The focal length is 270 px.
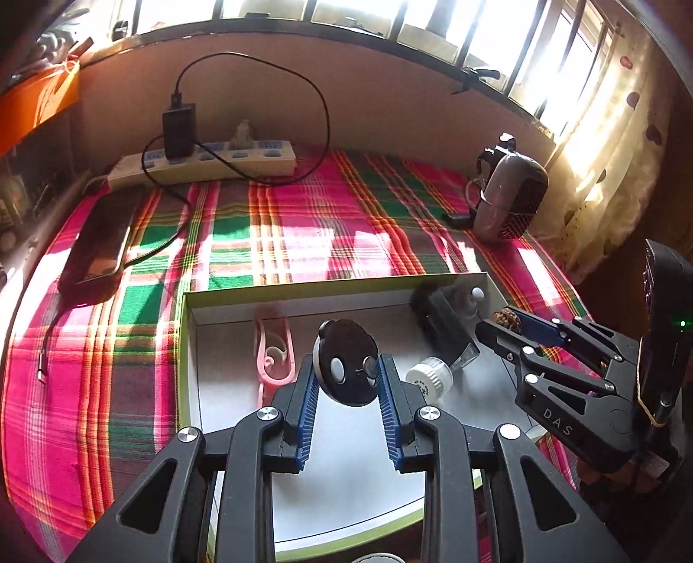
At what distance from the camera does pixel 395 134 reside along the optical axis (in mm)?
417

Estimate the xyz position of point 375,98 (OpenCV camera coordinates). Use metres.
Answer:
(0.049, -0.326, 0.355)

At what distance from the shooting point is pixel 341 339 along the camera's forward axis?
0.378 feet

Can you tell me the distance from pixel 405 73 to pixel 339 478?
1.703 feet

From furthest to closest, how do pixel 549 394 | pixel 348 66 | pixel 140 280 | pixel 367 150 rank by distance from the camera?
pixel 367 150 > pixel 348 66 > pixel 140 280 > pixel 549 394

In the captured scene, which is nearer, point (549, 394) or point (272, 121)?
point (549, 394)

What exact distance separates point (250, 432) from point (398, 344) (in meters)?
0.139

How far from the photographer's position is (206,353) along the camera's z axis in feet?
0.492

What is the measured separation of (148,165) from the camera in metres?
0.235

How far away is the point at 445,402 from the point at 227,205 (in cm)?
27.1

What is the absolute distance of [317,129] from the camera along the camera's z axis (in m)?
0.381

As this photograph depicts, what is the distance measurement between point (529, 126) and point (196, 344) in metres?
0.738

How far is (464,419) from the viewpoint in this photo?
0.163 m

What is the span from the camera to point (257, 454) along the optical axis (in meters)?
0.060

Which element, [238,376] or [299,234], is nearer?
[238,376]

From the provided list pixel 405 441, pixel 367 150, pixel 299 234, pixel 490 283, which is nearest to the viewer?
pixel 405 441

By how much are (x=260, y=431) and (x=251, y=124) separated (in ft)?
1.403

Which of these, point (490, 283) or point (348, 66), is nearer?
point (490, 283)

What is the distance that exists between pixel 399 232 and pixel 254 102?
11.89 inches

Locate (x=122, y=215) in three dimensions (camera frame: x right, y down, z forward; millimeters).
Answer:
(-227, -80, 191)

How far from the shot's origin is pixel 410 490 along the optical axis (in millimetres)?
125

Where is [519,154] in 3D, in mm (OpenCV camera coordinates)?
(213, -172, 244)

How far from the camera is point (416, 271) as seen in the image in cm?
25.1
